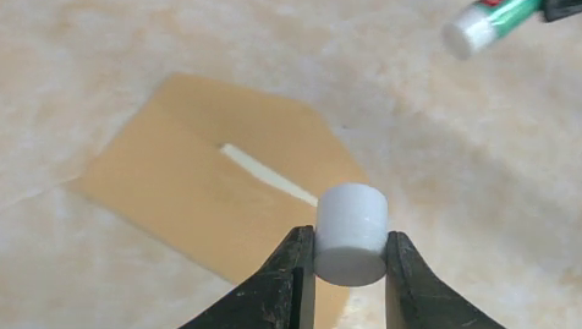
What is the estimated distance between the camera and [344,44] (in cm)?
52.7

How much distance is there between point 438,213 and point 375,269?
14.24 inches

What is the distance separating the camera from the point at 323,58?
51.3 centimetres

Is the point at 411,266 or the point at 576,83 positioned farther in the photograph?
the point at 576,83

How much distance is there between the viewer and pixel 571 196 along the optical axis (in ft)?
1.726

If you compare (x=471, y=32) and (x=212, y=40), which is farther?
(x=212, y=40)

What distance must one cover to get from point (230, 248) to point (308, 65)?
7.67 inches

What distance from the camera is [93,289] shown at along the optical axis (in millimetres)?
377

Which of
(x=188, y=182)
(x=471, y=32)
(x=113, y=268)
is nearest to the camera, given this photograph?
(x=471, y=32)

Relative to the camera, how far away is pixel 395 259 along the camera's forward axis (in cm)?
11.7

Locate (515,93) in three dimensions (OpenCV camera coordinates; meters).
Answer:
(0.249, -0.079, 0.566)

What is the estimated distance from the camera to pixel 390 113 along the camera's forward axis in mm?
508

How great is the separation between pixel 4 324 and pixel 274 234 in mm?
190

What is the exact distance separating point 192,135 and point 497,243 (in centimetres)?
29.1

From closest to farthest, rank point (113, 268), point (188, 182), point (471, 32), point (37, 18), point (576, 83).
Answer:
point (471, 32) → point (113, 268) → point (188, 182) → point (37, 18) → point (576, 83)

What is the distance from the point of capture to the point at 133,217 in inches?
15.91

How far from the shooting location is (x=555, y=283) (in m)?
0.476

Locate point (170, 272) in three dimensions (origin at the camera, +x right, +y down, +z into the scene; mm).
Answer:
(-87, 79, 394)

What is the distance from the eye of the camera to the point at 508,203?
499 millimetres

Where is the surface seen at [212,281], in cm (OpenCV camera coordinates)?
(-5.7, 8.7, 39.9)

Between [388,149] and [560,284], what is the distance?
0.210 metres

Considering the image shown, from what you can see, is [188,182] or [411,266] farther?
[188,182]

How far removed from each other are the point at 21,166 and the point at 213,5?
220 millimetres
